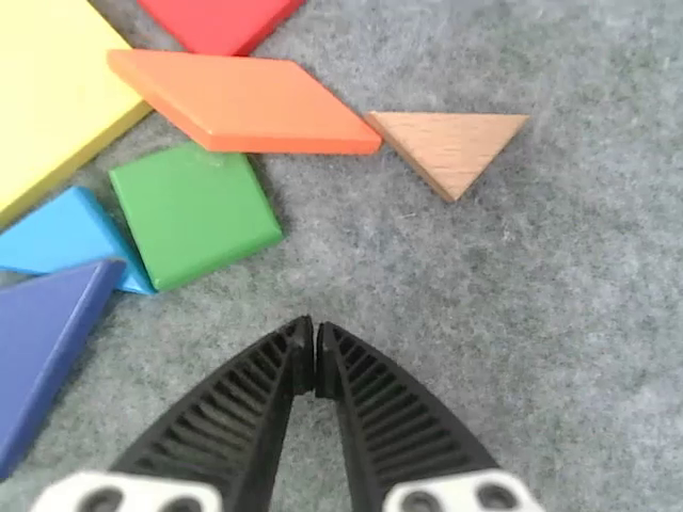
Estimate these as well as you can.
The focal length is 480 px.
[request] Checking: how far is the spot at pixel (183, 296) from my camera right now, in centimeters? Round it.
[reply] 13 cm
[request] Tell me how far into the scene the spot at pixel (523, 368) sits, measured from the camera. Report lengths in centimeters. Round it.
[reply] 14 cm
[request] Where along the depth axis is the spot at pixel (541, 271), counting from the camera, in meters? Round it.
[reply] 0.14 m
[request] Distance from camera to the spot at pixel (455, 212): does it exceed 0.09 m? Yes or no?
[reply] Yes
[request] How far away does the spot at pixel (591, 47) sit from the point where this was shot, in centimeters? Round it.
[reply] 15 cm
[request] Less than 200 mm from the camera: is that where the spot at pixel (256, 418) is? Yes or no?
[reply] Yes
